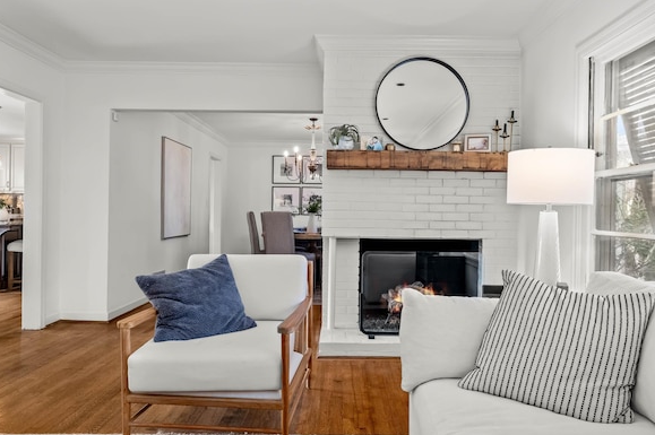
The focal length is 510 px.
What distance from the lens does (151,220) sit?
5.68 metres

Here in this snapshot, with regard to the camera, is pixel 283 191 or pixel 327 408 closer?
pixel 327 408

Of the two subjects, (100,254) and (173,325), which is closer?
(173,325)

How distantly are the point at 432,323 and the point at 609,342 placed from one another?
59 centimetres

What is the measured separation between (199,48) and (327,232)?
1.84m

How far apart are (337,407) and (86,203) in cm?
320

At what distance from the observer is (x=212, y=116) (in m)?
6.84

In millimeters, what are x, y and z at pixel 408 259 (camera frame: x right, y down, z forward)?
(644, 331, 4013)

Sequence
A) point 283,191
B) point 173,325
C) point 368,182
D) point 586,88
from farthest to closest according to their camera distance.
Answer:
1. point 283,191
2. point 368,182
3. point 586,88
4. point 173,325

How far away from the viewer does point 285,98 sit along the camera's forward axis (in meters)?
4.68

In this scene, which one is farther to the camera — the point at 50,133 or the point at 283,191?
the point at 283,191

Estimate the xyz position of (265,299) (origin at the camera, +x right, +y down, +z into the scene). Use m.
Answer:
(-0.34, 0.45, 2.79)

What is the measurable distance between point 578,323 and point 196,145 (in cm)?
637

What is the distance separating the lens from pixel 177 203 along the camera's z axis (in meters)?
6.45

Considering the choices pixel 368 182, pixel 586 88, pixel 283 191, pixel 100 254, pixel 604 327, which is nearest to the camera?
pixel 604 327

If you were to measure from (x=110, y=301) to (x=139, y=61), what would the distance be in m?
2.21

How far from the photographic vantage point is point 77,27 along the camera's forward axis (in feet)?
12.5

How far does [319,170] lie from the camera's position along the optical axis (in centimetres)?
831

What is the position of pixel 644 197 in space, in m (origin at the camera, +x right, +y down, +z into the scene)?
(1.53, -0.10, 2.44)

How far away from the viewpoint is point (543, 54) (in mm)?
3483

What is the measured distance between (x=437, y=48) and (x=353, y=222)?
150 cm

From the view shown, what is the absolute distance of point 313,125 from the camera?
6.88 meters

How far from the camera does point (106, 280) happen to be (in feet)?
15.4
